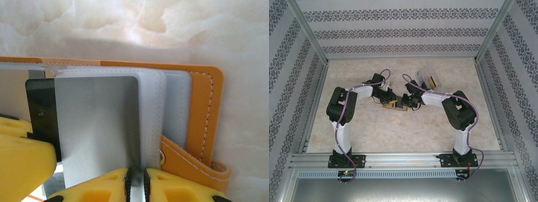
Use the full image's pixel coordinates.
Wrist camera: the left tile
Q1. what in-plane offset gets the end effector aligned with the flat grey pocket at (98, 124) in the wrist cam view
a. left 2 centimetres, up 3 centimetres
b. left 2 centimetres, down 3 centimetres
A1. a

Q2. For alignment with the dark card at (40, 114), would you move the gripper left or right?
a. left
b. right
A2. a

Q3. Is the gripper going to be short of the dark card at (40, 114) even after moving 2.4 centimetres in the direction it points?
a. No
b. Yes
A3. a

